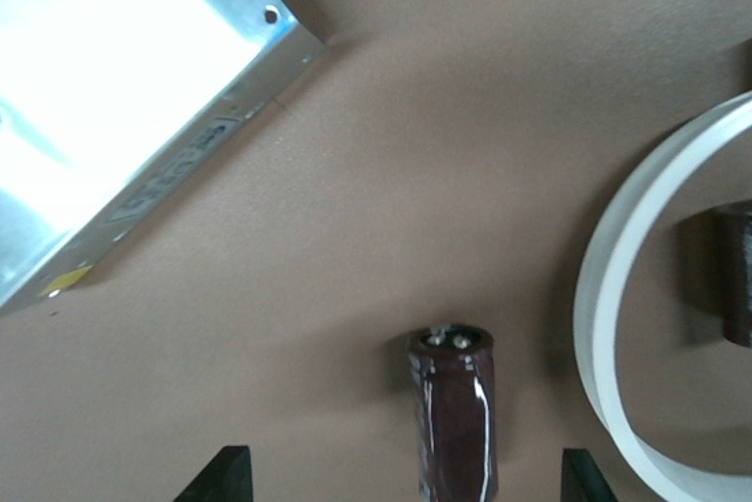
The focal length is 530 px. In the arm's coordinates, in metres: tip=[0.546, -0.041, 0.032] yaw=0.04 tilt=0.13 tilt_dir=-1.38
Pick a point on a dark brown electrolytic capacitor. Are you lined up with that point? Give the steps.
Dark brown electrolytic capacitor: at (453, 418)
Where the gripper would land: (410, 415)
Error right in the picture ≈ 0.016 m
Error up in the picture ≈ 0.012 m
Picture right, in the arm's axes = (cos(yaw), sin(yaw)) = (cos(0.04), sin(0.04)) = (0.999, 0.040)
Picture up, in the arm's axes = (-sin(yaw), cos(yaw)) = (-0.040, 0.999)
Move = error right · picture right + error up · picture up = 0.016 · (0.999, 0.040) + 0.012 · (-0.040, 0.999) = (0.016, 0.013) m
New position = tip + move = (0.546, -0.041) + (0.016, 0.013) = (0.562, -0.028) m
Length of the move = √(0.016² + 0.013²) = 0.021 m
Lined up (within 0.02 m)? 0.021 ≥ 0.02, so no
